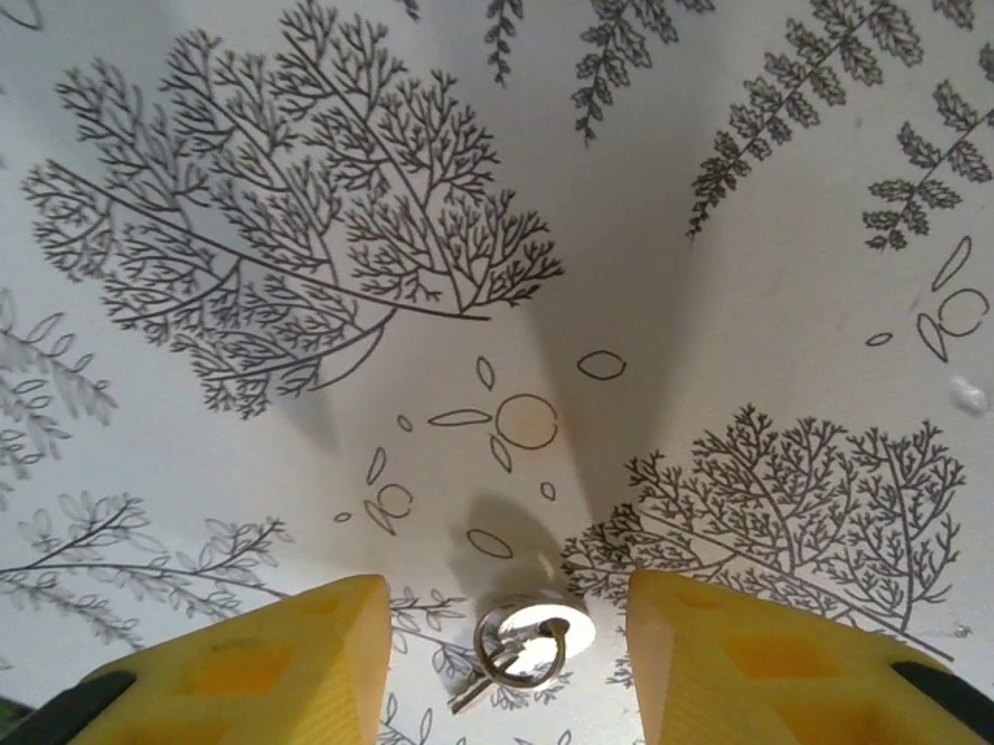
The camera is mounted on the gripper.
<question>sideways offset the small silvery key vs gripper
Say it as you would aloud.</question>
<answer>right by five millimetres</answer>
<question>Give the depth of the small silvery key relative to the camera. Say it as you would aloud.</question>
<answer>one hundred one millimetres</answer>
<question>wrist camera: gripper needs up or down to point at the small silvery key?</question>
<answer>down</answer>
